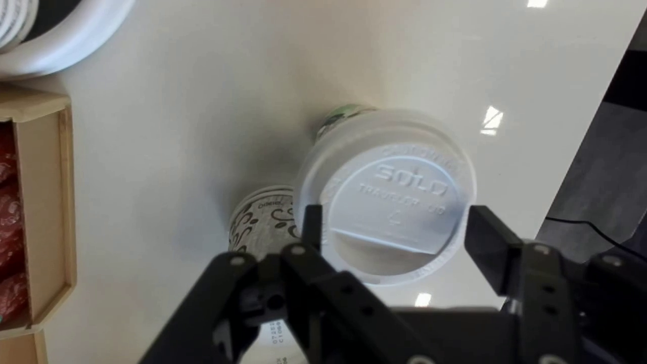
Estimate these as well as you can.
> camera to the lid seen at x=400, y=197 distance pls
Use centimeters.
Approximately 16.4 cm.
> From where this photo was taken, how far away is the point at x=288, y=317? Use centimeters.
Approximately 12.1 cm.
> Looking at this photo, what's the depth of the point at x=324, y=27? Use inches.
Approximately 9.9 in.
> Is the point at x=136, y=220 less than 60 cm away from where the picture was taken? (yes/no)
Yes.
